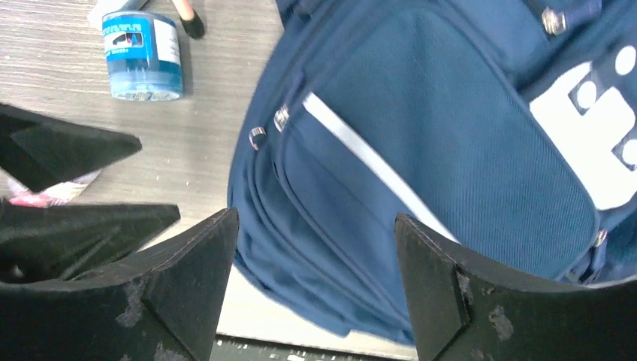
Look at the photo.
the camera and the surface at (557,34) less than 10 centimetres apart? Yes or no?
no
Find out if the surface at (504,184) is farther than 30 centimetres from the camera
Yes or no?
no
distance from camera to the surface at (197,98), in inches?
13.7 inches
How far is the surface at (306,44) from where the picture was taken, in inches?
8.6 inches
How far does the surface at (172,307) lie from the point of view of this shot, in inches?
3.3 inches
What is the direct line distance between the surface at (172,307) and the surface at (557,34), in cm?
27.7 centimetres
